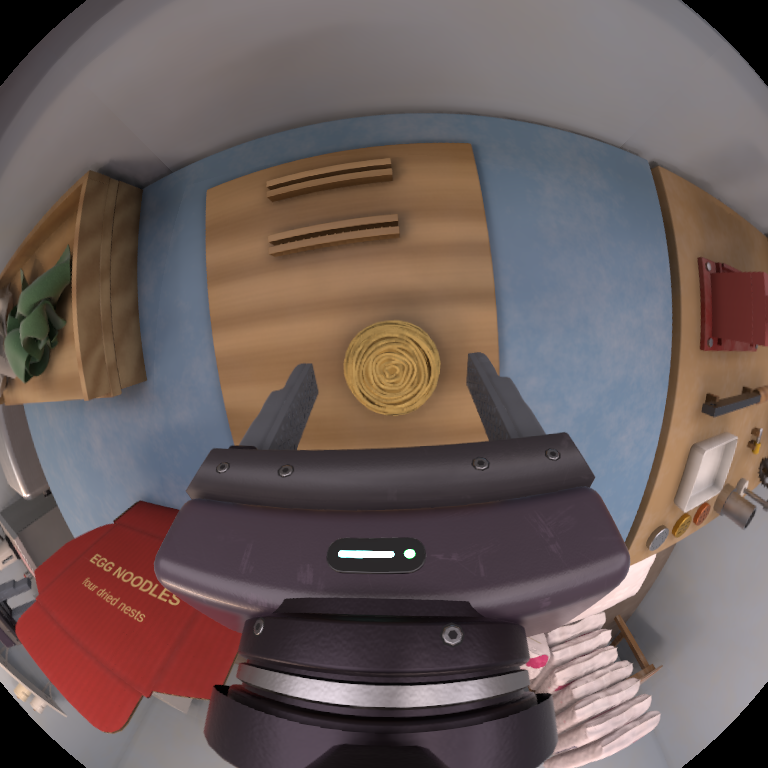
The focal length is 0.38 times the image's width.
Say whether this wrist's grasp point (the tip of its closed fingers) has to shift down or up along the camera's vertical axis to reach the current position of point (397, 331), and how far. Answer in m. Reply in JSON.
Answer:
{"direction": "up", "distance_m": 0.027}

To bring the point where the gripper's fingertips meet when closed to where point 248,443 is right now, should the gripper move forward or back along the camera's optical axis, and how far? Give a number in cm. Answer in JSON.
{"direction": "back", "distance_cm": 6.2}

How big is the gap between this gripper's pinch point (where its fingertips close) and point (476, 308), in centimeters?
9.6

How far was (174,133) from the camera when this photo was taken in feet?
0.48

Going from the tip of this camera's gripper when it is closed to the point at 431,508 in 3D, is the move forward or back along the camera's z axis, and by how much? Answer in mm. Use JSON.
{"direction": "back", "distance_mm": 104}

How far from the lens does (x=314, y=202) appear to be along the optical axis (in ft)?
0.65

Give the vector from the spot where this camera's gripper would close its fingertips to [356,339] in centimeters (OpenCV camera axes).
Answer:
(-2.2, -2.3, 2.8)

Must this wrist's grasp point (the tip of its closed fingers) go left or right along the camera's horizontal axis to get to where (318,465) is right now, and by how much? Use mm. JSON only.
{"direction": "left", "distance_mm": 21}

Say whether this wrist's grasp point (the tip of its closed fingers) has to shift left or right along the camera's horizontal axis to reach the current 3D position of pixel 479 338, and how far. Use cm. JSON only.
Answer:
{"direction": "right", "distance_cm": 7.0}

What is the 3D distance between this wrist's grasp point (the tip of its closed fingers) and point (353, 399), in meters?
0.07

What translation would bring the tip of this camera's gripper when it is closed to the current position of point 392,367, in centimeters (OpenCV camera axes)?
(0.2, -0.5, 2.6)

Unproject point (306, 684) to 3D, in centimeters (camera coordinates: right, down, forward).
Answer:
(-1.1, 4.2, 2.4)

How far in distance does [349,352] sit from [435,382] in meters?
0.06

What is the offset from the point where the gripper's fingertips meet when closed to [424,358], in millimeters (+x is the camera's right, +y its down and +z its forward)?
(22, -10, 23)

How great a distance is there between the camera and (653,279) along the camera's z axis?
0.20m

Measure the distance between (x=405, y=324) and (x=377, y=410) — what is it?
0.06 meters

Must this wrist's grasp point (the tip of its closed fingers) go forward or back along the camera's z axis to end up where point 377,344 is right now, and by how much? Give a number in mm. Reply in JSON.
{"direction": "forward", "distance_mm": 21}

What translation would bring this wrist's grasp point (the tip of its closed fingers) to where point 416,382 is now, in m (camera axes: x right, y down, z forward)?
(0.018, 0.005, 0.027)

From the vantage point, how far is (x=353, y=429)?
236 millimetres

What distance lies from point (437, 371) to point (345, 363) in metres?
0.06
